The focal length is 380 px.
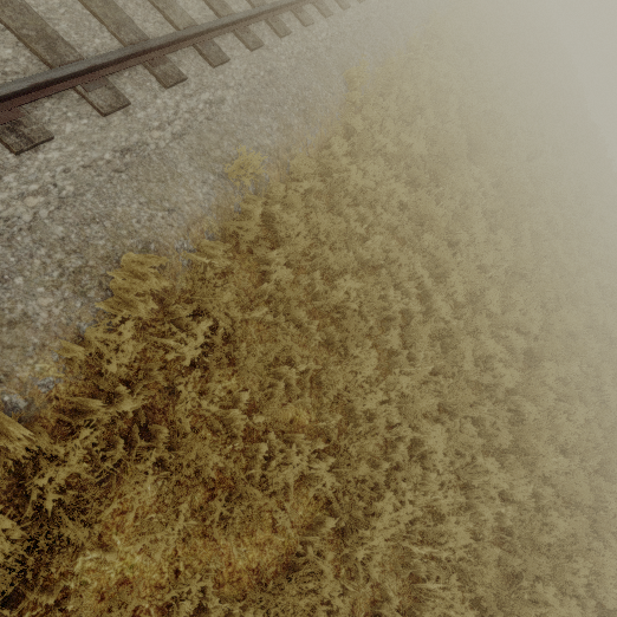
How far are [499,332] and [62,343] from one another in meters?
8.22

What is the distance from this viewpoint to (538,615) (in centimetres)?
620

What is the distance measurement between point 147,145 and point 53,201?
4.44 feet

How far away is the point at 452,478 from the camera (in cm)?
611

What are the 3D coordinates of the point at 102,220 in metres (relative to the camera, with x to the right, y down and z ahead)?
(-2.18, -0.94, 3.91)

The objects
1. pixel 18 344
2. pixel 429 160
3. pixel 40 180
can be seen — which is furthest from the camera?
pixel 429 160

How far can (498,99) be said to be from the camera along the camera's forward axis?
593 inches

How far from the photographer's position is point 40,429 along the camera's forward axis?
130 inches

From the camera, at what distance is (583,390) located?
10.0 metres

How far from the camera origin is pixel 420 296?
25.3 ft

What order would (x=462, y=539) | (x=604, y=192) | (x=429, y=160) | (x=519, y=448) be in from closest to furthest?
(x=462, y=539)
(x=519, y=448)
(x=429, y=160)
(x=604, y=192)

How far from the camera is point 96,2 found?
4.54m

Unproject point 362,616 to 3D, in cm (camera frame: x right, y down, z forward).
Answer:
(64, 364, 476)

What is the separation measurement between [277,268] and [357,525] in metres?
3.44

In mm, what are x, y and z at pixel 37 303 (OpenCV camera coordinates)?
(-2428, -57, 3347)

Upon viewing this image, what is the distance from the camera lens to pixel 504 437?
7.24 meters

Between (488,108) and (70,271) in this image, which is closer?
(70,271)

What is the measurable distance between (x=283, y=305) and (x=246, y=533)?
2.61 m

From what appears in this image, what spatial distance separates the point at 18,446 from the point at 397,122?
987cm

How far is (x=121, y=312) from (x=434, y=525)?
17.0ft

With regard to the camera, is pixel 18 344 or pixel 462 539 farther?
pixel 462 539

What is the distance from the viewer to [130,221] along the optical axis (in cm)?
409
